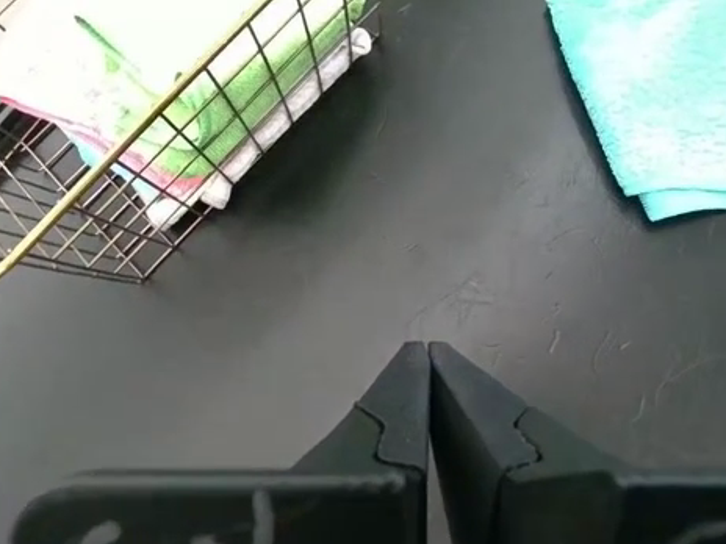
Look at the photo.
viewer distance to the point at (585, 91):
302 mm.
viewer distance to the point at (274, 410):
300 mm.
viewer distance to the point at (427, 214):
312 mm.
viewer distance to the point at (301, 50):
289 mm.
